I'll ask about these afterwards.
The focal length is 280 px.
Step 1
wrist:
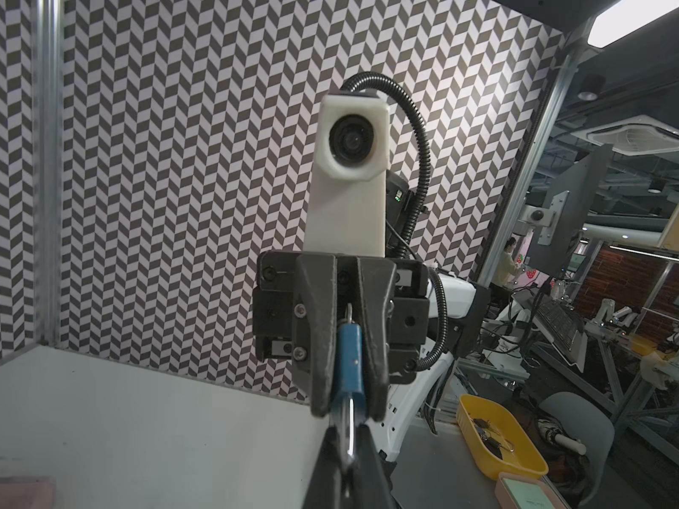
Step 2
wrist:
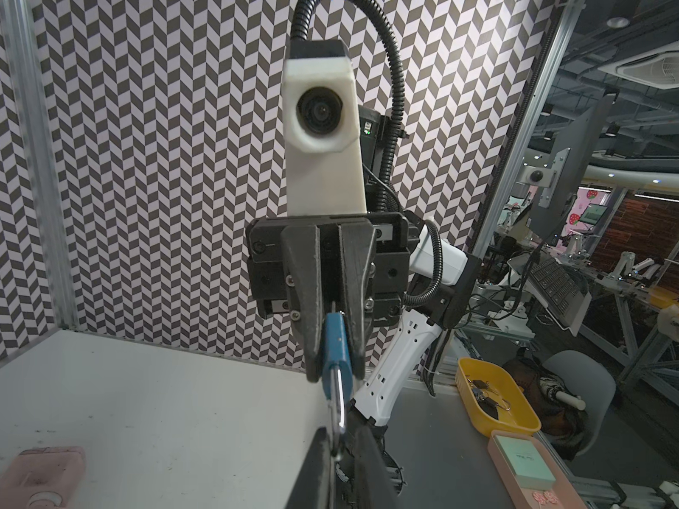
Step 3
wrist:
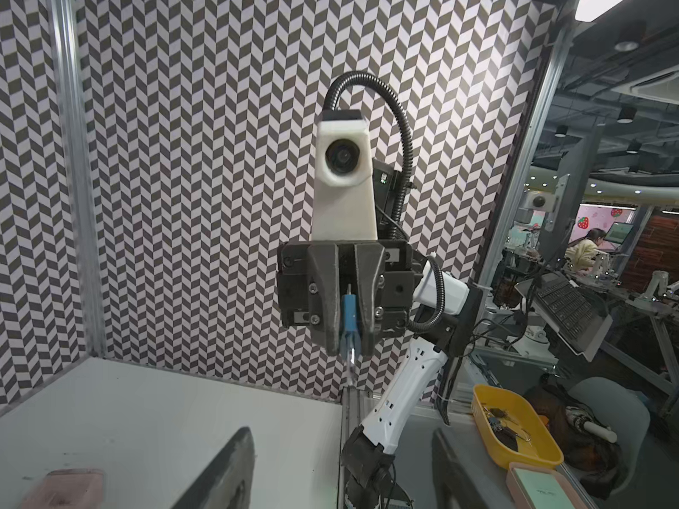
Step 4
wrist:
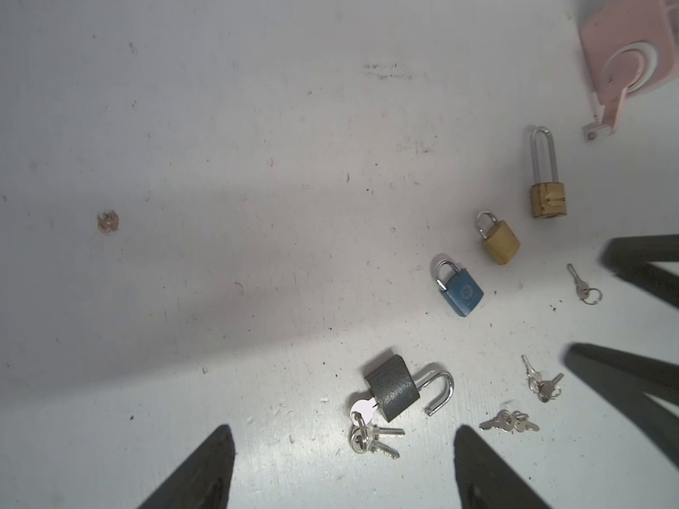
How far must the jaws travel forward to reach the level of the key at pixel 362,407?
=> The key at pixel 362,407: 7.4 cm.
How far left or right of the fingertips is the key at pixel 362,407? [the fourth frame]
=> Looks like 1.7 cm to the right.
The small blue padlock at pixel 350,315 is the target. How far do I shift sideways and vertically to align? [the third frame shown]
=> I'd say 0.7 cm to the right and 1.1 cm up.
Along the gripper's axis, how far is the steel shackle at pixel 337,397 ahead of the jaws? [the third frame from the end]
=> 0.7 cm along the approach axis.
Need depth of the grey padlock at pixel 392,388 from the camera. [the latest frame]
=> Close to 18.8 cm.
